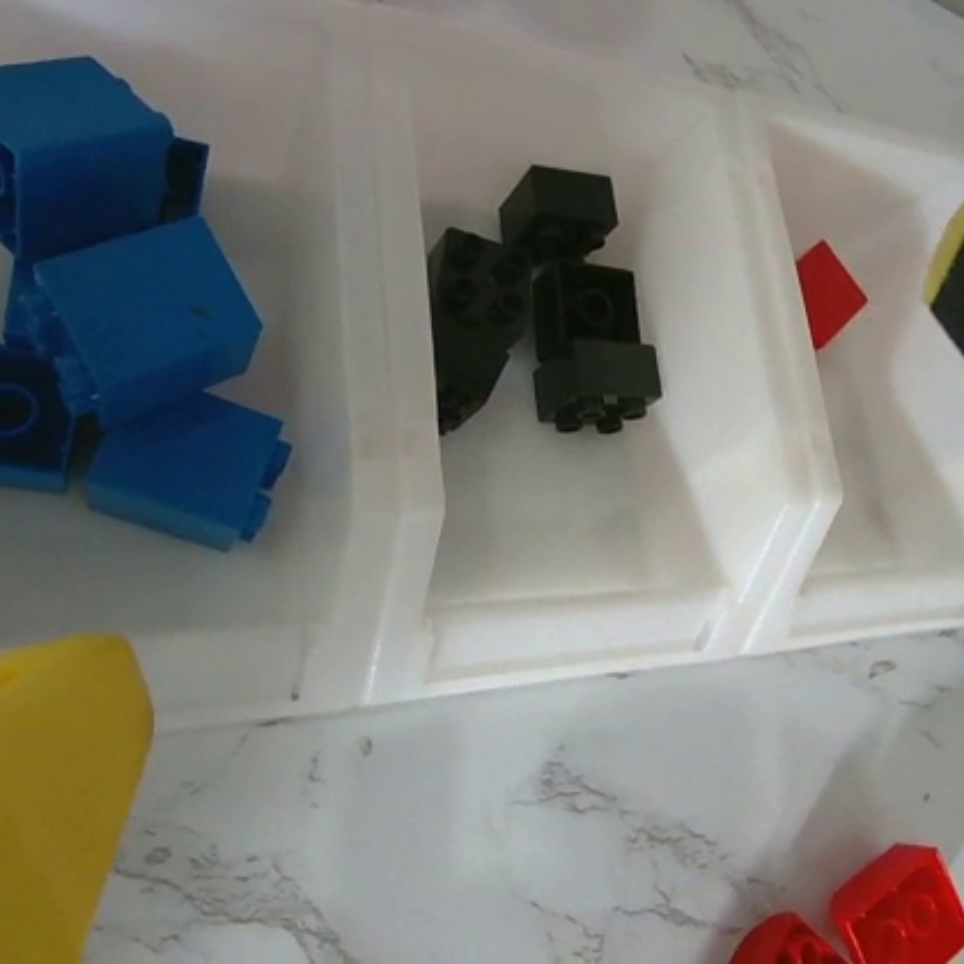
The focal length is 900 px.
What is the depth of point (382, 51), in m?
0.24
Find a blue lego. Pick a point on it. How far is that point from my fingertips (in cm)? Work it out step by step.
Where the fingertips would meet: at (598, 689), depth ≈ 9.5 cm
Blue lego: at (187, 471), depth ≈ 22.6 cm
Forward = object depth − fingertip depth = 22.6 − 9.5 = 13.1 cm
Right of the fingertips ≈ -10.3 cm
Down from the fingertips ≈ -1.4 cm
Distance = √(forward² + right² + down²) = √(13.1² + (-10.3)² + (-1.4)²) = 16.7 cm
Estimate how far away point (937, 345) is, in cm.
35.8
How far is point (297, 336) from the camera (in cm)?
26.2
